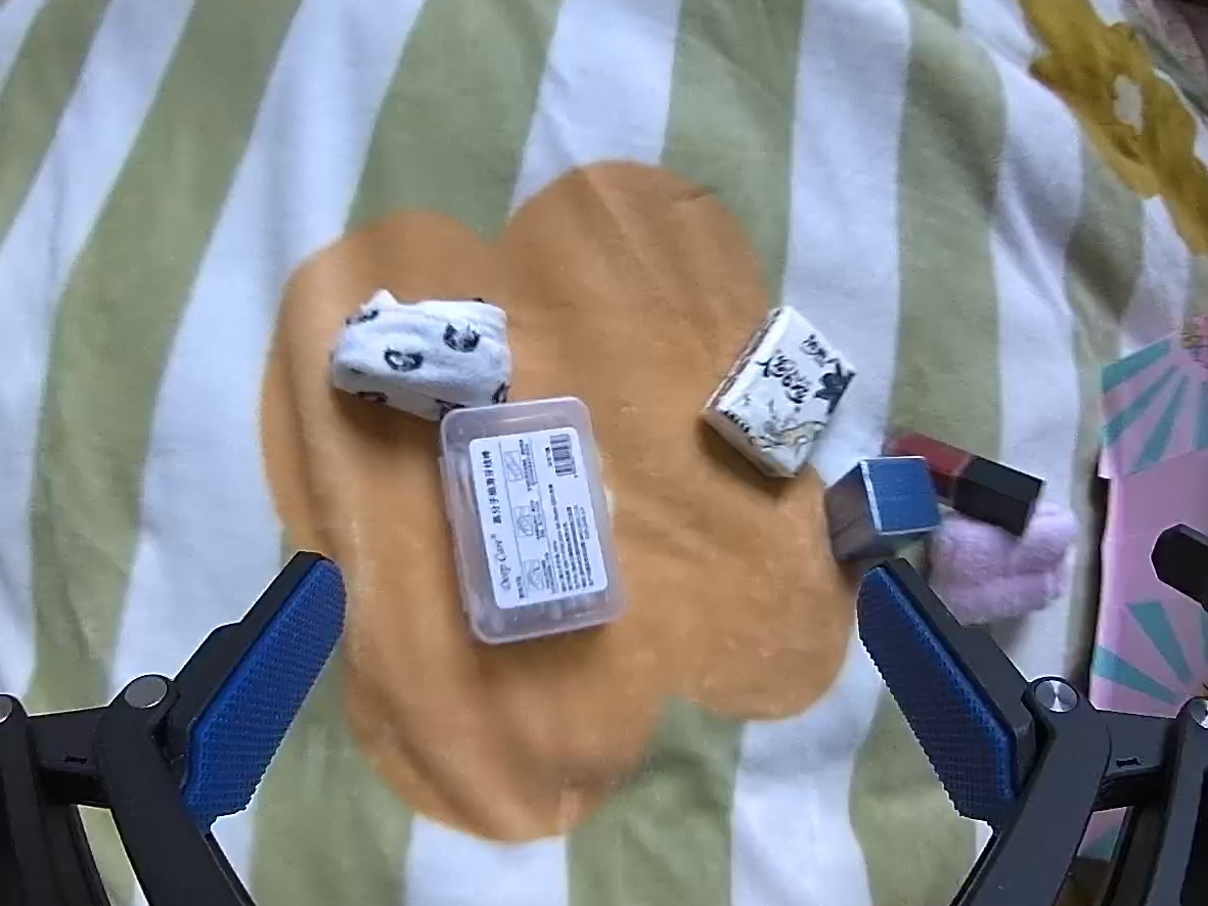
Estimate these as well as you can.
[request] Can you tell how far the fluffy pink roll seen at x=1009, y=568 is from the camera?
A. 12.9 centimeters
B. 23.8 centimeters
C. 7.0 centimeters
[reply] B. 23.8 centimeters
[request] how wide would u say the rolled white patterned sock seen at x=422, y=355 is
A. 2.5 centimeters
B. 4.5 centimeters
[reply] B. 4.5 centimeters
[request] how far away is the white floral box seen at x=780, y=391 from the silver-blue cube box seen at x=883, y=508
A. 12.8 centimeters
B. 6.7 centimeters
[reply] B. 6.7 centimeters
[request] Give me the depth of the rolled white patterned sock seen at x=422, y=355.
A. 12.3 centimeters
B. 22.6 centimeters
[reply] B. 22.6 centimeters
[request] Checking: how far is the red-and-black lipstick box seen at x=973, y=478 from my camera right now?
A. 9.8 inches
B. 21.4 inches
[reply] A. 9.8 inches
